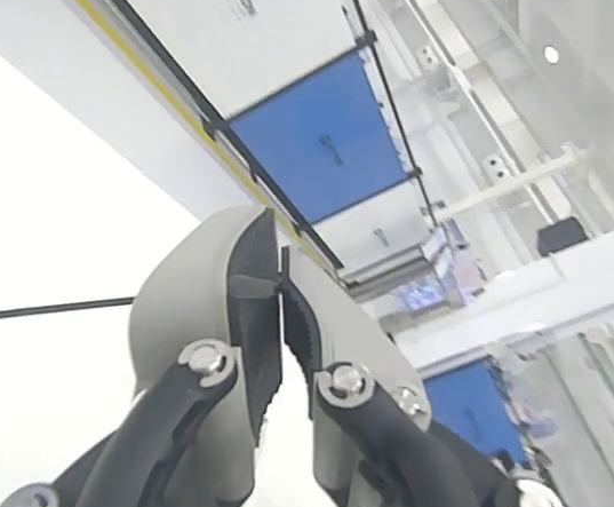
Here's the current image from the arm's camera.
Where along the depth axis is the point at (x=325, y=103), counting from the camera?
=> 2.11 m
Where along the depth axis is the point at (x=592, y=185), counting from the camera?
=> 4.05 m
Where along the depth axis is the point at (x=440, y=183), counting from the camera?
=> 4.38 m
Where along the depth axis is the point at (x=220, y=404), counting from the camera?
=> 0.09 m
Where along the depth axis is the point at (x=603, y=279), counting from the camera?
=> 2.84 m
